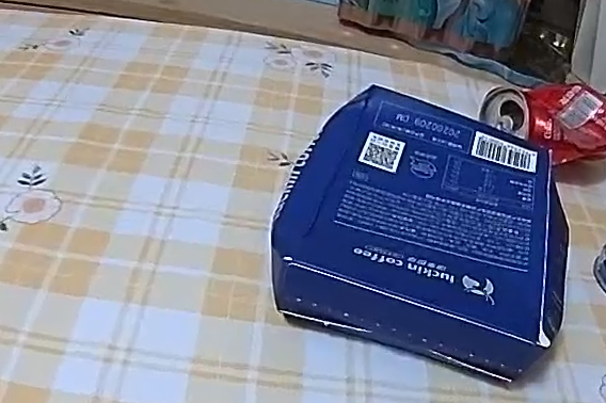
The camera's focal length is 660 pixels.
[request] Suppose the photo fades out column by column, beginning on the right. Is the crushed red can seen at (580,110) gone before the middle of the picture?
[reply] Yes.
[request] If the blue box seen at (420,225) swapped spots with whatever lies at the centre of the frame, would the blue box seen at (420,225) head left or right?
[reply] Left.
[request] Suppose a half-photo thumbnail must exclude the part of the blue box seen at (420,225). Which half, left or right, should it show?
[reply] Left.
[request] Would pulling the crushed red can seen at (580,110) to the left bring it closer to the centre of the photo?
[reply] Yes.
